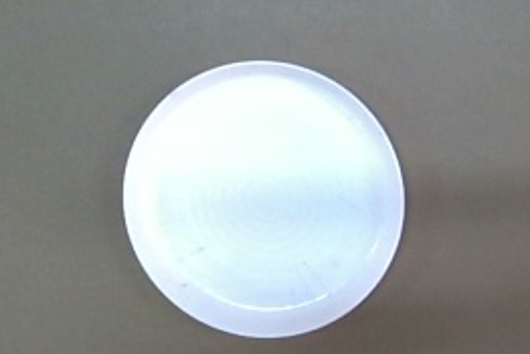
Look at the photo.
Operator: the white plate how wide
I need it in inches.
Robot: 7.3
